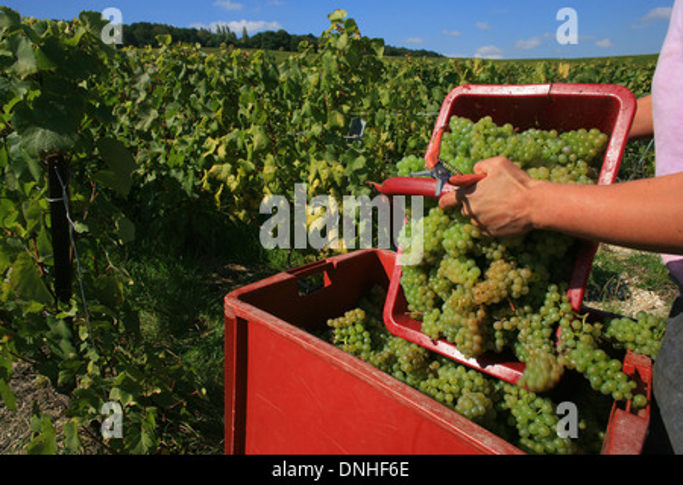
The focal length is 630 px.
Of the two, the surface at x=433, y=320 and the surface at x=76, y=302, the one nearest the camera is the surface at x=433, y=320.
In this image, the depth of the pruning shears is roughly 25 inches.
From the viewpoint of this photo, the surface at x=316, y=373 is 23 inches away.
